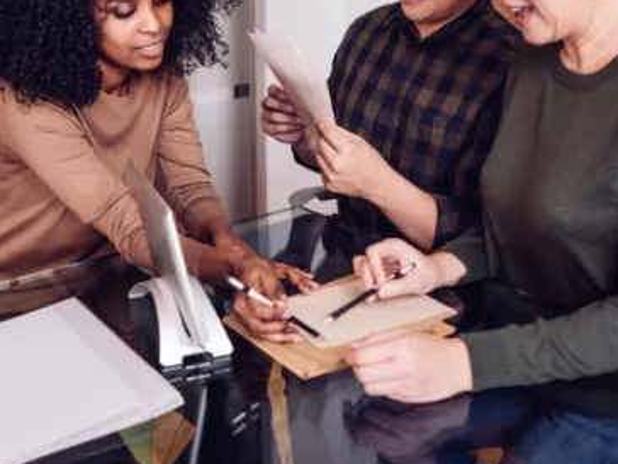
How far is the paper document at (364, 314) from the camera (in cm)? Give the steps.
Edges: (305, 340), (448, 306)
Real size ≈ 20.4 cm
Size in the image = √((448 - 305)² + (340 - 306)²) = 147 px
Focal length ≈ 840 px
Distance from the camera = focal length · real size / size in the image = 840 · 20.4 / 147 = 116.6 cm
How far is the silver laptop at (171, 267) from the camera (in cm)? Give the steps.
Edges: (141, 171), (195, 343)
Real size ≈ 23.5 cm
Size in the image = √((195 - 141)² + (343 - 171)²) = 180 px
Distance from the camera = focal length · real size / size in the image = 840 · 23.5 / 180 = 109.7 cm
